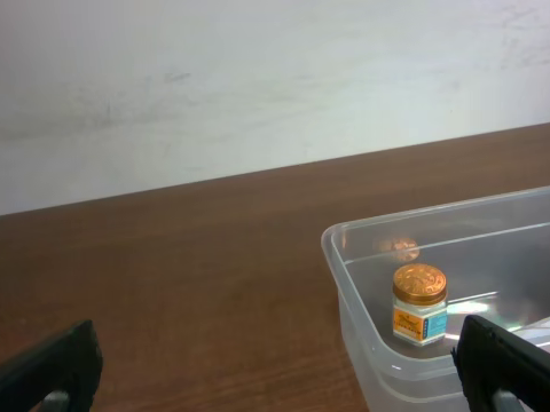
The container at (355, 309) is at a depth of 0.21 m.
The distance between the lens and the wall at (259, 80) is 0.57 m.
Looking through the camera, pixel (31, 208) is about 0.61 m away.
